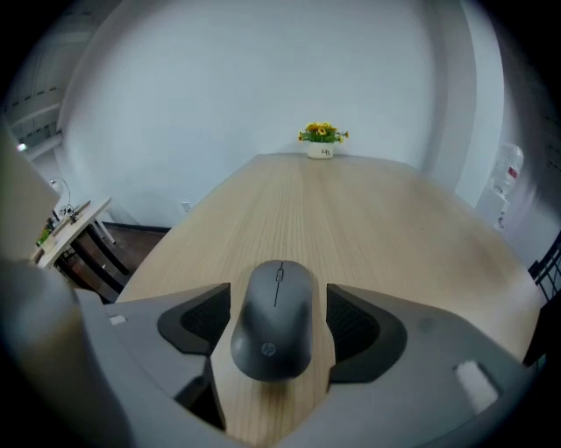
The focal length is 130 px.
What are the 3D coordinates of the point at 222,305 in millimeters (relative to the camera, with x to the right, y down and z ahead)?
(-39, 55, 75)

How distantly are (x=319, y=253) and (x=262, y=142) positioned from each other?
0.776 meters

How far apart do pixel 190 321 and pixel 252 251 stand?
0.118m

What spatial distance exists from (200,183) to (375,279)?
1.130m

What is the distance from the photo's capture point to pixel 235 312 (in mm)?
101

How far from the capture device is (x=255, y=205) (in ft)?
0.852

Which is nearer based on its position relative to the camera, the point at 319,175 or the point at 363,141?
the point at 319,175

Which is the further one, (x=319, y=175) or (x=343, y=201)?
(x=319, y=175)

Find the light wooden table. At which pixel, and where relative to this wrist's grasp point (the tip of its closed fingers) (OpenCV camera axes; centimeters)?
(367, 219), offset (15.6, -5.8, 9.8)

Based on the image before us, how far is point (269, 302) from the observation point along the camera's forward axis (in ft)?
0.274

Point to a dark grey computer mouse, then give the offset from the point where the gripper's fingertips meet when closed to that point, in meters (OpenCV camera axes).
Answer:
(273,318), offset (0.002, 0.011, -0.031)

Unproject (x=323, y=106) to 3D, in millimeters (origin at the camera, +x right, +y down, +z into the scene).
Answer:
(232, -629, 560)

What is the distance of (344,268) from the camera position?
137 millimetres

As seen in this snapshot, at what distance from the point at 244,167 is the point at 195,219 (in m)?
0.357

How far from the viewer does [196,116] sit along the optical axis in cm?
61.9

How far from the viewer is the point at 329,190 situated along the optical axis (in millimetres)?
297

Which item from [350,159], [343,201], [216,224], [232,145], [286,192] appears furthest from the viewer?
[232,145]

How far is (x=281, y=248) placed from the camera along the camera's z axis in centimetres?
16.7

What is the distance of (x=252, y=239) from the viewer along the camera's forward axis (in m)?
0.183
